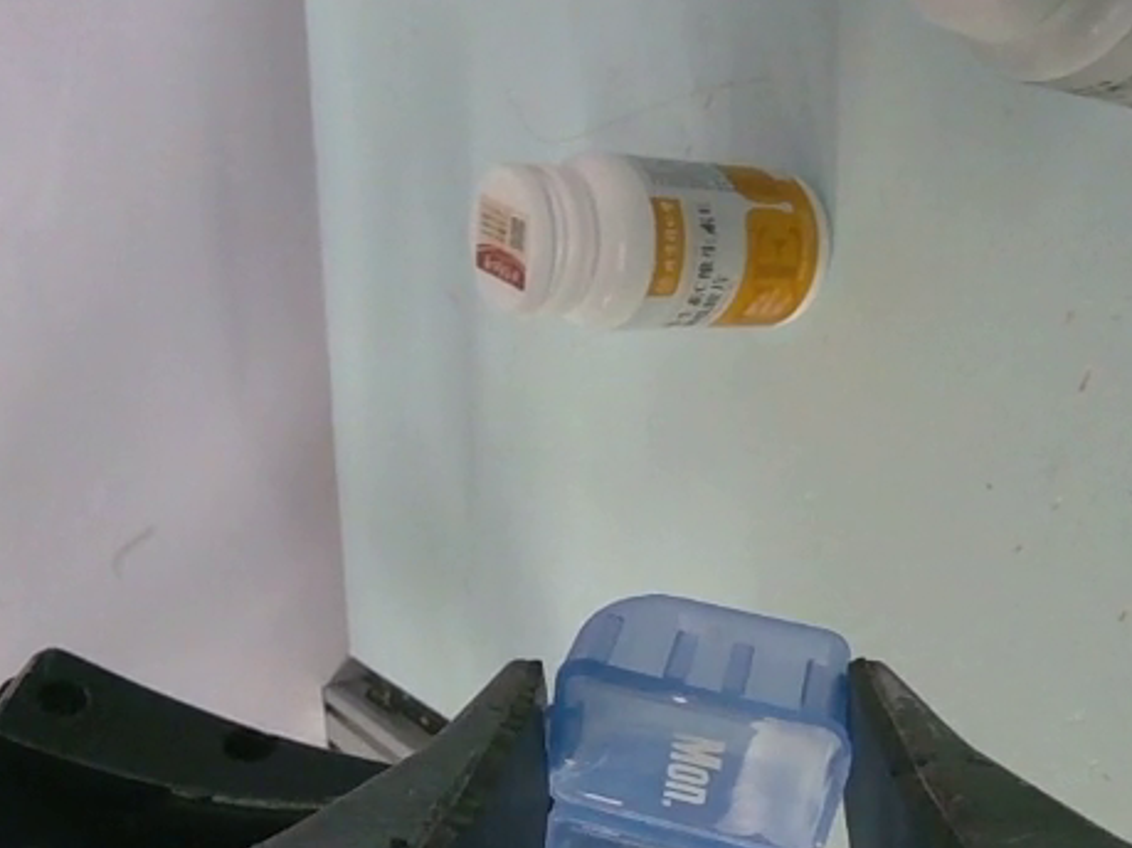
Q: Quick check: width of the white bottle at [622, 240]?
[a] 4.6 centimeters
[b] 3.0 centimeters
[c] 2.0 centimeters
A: a
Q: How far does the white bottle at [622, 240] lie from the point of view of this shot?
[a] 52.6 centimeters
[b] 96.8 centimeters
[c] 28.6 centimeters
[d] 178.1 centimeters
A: c
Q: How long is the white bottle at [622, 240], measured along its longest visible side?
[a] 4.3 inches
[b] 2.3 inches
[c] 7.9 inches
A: a
